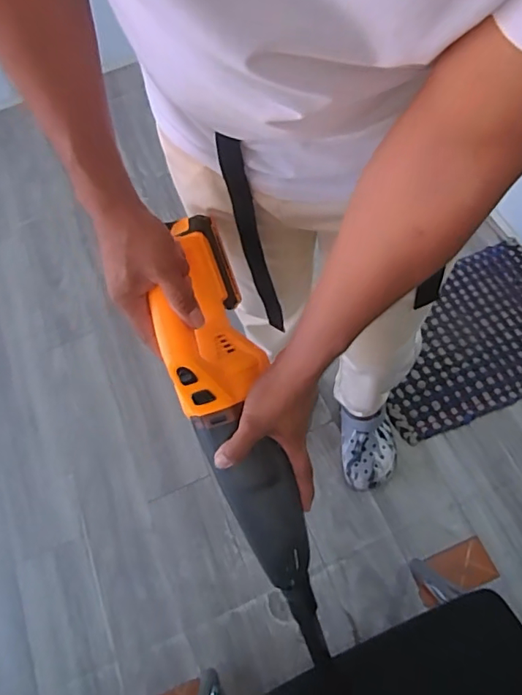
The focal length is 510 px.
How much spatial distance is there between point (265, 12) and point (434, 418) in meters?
1.027

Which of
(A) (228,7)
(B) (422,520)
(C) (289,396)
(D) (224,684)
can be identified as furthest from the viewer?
(B) (422,520)

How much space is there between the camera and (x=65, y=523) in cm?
107.8

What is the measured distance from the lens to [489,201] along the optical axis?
314 millimetres

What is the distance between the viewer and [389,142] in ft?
1.121

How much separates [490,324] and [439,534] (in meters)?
0.515

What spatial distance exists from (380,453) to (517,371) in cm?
39.8

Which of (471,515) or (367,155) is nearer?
(367,155)

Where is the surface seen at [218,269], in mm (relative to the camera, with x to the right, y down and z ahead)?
(-48, -89, 576)

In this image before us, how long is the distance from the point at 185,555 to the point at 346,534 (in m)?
0.338

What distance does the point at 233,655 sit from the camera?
3.056 ft

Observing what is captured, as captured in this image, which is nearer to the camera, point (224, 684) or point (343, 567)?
point (224, 684)

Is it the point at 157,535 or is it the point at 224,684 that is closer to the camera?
the point at 224,684

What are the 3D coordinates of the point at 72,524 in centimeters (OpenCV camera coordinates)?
(-40.1, 37.8, 107.7)

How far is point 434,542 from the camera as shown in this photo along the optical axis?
1.010 metres

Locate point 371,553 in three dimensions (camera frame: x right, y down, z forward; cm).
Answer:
(22.5, 42.0, 102.9)

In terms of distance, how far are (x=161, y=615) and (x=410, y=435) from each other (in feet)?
2.073

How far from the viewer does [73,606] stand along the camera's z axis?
3.278 feet

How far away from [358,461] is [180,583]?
0.436 meters

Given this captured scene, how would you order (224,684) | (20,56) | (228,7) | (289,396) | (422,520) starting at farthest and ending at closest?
(422,520) > (224,684) > (289,396) > (20,56) > (228,7)

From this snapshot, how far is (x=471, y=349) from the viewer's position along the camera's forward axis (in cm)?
119.4

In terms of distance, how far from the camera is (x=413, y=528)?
1.031 meters

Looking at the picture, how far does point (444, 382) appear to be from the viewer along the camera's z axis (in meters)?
1.166
